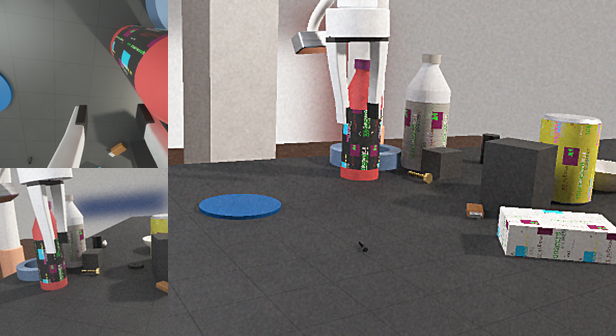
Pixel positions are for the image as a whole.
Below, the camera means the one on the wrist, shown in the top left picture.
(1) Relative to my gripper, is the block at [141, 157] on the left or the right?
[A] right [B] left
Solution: [A]
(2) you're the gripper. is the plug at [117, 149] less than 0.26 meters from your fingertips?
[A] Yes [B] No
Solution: [A]
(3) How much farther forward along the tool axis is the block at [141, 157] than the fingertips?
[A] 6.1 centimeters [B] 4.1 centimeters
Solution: [A]
